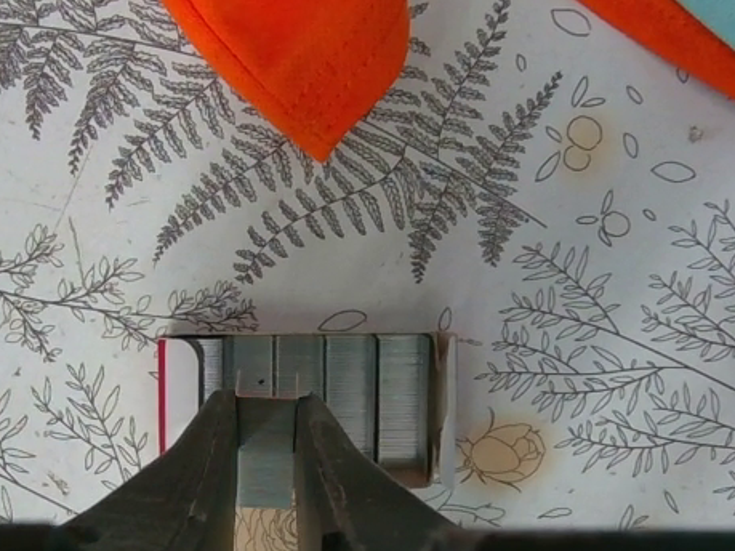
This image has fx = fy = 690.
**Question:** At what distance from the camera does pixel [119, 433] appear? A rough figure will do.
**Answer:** 17 cm

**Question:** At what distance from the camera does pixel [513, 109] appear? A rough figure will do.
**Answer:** 18 cm

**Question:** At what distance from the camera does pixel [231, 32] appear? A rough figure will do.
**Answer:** 16 cm

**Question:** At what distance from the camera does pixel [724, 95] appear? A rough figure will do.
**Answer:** 18 cm

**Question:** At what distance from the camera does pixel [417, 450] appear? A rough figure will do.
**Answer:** 18 cm

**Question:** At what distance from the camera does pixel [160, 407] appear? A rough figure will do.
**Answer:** 17 cm

